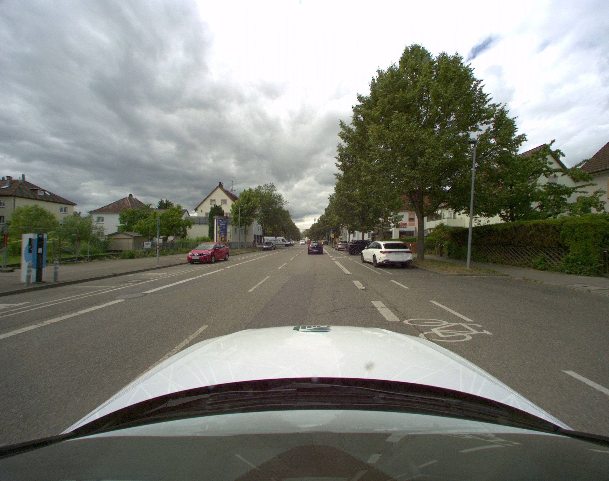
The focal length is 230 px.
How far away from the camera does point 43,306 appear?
5562 millimetres

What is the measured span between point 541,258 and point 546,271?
760 millimetres

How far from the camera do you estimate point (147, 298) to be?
20.5 feet

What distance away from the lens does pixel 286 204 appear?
46.3 metres

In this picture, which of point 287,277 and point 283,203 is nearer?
point 287,277

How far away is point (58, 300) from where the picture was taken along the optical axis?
600cm

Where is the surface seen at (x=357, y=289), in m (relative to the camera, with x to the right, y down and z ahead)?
(1.51, 1.53, 7.01)

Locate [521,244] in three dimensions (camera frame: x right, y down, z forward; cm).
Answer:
(1029, 24, 1101)

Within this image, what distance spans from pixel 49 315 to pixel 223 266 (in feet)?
29.5

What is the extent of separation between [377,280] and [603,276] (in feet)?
25.5

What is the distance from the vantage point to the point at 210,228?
33400 millimetres

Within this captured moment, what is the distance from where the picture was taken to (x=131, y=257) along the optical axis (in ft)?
56.1

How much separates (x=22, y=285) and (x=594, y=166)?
34.7 m

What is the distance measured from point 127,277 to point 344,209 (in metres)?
23.1

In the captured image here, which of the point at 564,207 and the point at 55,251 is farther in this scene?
the point at 55,251

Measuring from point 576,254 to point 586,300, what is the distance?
4598 millimetres

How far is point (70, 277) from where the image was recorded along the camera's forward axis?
9372 millimetres

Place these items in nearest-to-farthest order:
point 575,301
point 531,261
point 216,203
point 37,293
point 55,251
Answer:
point 575,301 → point 37,293 → point 531,261 → point 55,251 → point 216,203

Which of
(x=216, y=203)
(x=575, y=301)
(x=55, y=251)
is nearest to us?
(x=575, y=301)

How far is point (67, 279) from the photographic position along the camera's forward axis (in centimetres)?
887

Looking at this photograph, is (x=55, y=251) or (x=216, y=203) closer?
(x=55, y=251)

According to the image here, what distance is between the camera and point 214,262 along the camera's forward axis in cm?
1666

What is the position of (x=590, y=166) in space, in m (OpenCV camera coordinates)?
(22.96, -5.87, 18.56)
